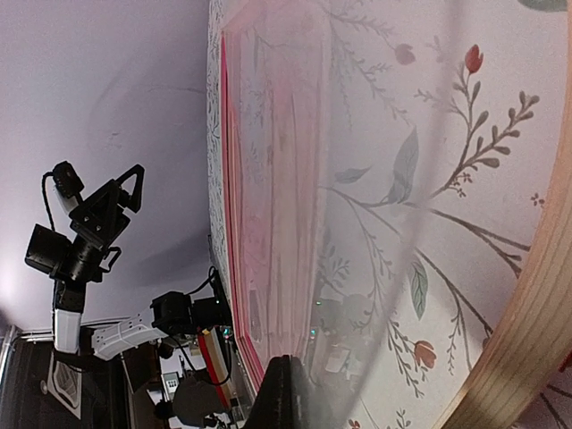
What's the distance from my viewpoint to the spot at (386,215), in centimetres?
It's 11.1 centimetres away.

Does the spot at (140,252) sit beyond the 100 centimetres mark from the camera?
No.

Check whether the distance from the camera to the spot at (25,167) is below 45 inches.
Yes.

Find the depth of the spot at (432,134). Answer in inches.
3.3 inches or so.

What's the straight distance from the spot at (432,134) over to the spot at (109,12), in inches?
About 25.1 inches.

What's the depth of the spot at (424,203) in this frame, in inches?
Roughly 3.6 inches.

